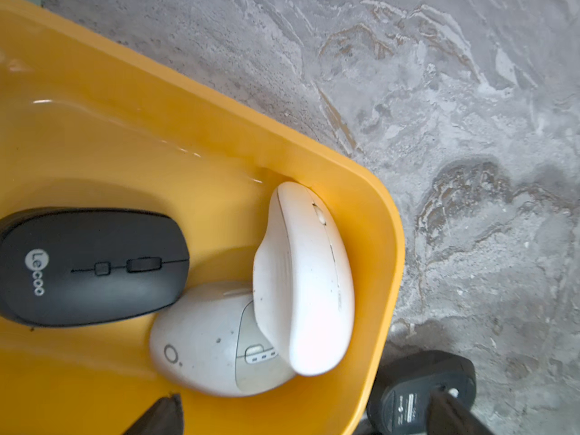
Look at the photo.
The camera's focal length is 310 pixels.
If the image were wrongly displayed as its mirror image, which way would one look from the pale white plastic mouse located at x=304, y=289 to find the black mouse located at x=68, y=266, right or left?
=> Right.
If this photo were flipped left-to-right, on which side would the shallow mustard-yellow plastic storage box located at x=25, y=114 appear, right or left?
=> Right.
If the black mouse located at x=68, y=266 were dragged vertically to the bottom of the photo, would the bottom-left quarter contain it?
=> Yes.
